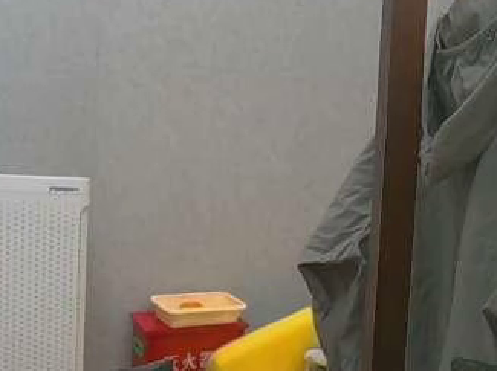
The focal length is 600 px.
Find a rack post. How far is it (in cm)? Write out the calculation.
Location: (404, 118)
Edges: (375, 137), (418, 140)
Size in pixels = √((418 − 375)² + (140 − 137)²) = 43 px
True size ≈ 4.4 cm
Depth = focal length × true size / size in pixels = 600 × 4.4 / 43 = 61.4 cm
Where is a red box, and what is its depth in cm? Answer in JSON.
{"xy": [159, 342], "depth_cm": 186.3}
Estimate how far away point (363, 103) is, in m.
2.412
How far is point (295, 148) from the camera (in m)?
2.294
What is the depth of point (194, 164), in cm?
211.1
